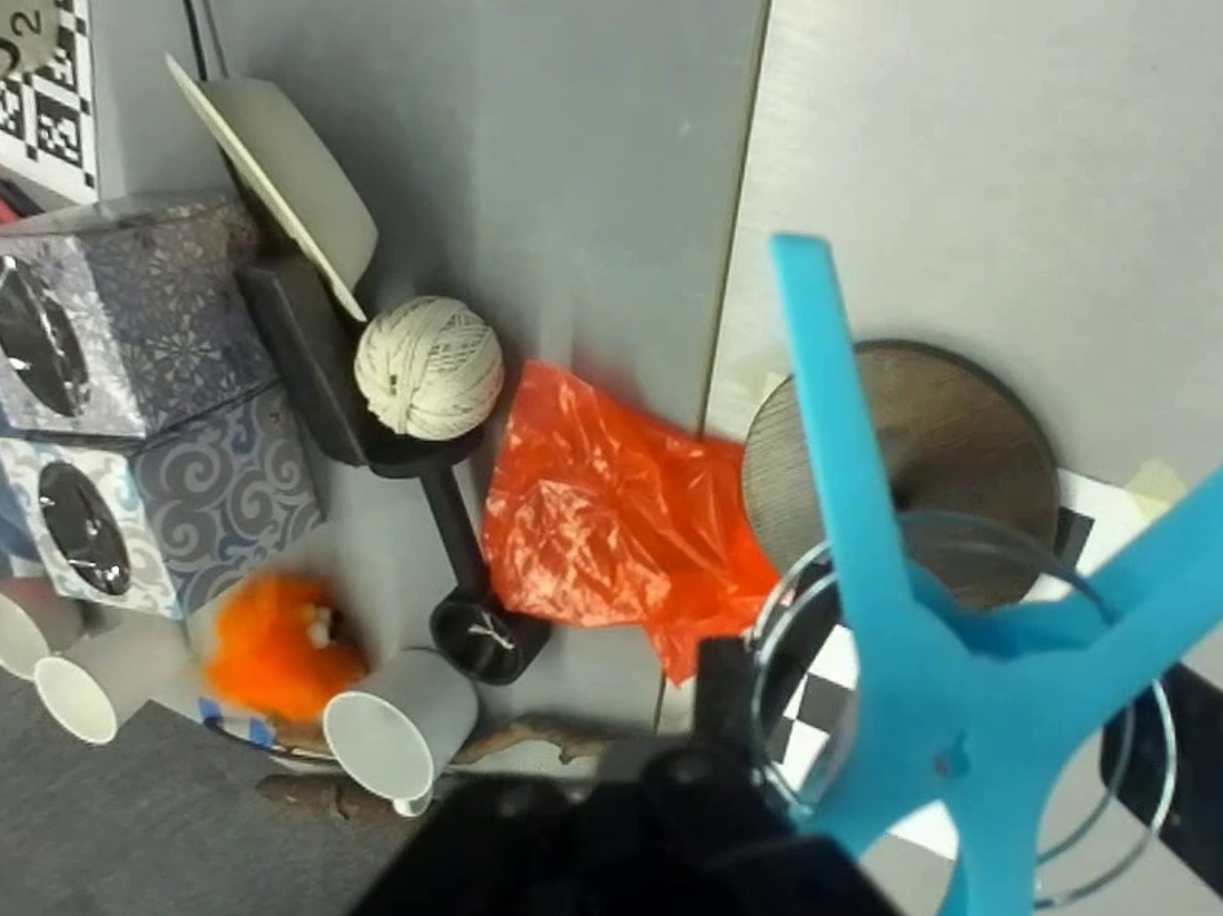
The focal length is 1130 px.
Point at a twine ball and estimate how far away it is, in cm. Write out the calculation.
Position in the image: (427, 352)
Opposite edges: (366, 402), (495, 338)
Span in pixels = sqrt((495 - 366)^2 + (402 - 338)^2) = 144 px
Physical span ≈ 8.2 cm
Depth = focal length * physical span / span in pixels = 1130 * 8.2 / 144 = 64.3 cm
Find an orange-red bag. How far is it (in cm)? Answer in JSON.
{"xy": [620, 537], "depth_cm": 67.0}
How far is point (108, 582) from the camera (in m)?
0.714
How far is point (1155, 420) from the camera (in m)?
0.543
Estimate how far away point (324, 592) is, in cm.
83.9
